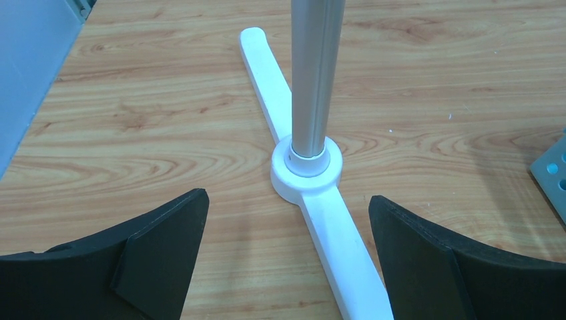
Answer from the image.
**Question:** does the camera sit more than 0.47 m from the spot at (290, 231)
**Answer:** no

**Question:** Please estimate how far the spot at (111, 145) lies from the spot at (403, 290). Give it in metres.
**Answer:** It comes to 0.279 m.

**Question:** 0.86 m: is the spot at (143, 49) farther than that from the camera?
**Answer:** no

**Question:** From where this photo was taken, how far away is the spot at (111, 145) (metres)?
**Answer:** The camera is 0.275 m from the spot at (111, 145).

